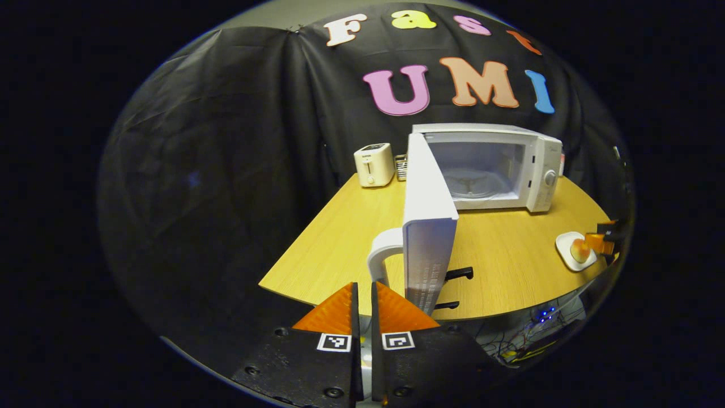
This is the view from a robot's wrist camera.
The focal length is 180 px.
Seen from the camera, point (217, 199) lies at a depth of 42.0 cm.
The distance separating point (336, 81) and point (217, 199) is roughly 81.3 cm.
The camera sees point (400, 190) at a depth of 66.6 cm.
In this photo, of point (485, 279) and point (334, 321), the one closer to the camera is point (334, 321).
